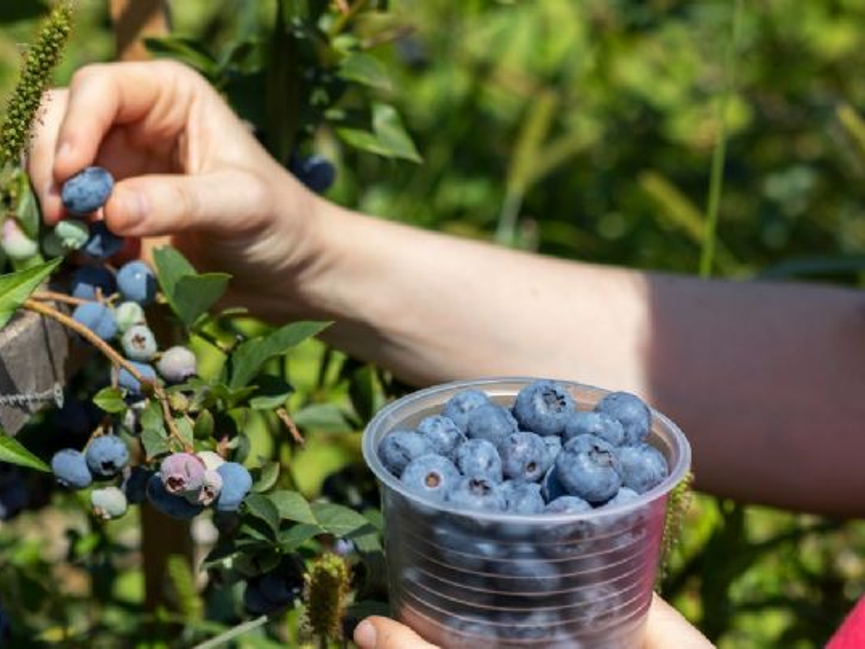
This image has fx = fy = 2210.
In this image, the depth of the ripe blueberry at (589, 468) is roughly 26 inches.
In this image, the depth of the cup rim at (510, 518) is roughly 25 inches.
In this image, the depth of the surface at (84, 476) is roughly 30 inches.
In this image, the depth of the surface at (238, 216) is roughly 33 inches.
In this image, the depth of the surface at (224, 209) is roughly 33 inches.
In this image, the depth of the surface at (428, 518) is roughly 26 inches.
